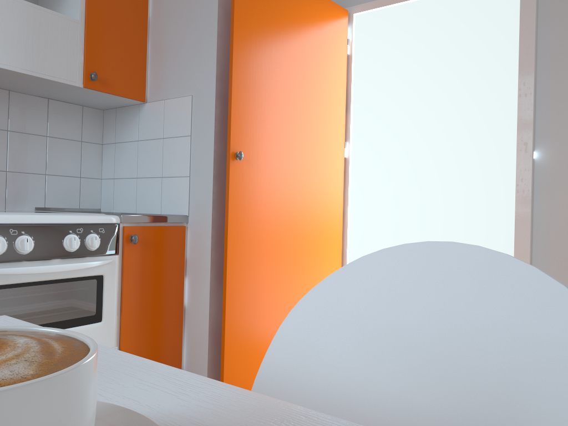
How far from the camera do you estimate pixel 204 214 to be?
218cm

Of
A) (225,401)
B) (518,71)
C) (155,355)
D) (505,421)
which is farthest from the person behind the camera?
(518,71)

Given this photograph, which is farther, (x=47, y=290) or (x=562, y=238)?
(x=562, y=238)

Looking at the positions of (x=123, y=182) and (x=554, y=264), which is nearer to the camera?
(x=554, y=264)

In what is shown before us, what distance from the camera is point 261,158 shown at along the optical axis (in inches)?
87.8

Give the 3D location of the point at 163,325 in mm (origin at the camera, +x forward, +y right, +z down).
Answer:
(2135, -460, 514)

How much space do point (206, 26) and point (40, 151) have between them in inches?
39.2

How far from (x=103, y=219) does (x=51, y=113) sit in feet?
2.79

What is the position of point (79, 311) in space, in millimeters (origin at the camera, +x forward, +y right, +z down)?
(1815, -700, 384)

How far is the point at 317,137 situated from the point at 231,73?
65cm

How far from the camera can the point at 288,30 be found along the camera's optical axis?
92.8 inches

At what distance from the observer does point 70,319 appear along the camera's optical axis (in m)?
1.79

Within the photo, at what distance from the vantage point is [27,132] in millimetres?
2319

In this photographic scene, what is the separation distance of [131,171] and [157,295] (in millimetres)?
716

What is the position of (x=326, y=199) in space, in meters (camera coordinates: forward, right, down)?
(2.62, 0.30, -0.04)

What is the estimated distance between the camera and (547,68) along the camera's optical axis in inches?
86.8

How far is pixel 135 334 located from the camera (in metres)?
2.02

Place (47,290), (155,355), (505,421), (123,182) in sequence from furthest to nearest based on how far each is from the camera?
1. (123,182)
2. (155,355)
3. (47,290)
4. (505,421)

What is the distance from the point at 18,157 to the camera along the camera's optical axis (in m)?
2.29

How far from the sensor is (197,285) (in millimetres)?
2203

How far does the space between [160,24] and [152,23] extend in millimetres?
63

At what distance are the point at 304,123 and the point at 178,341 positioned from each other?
1.20 metres
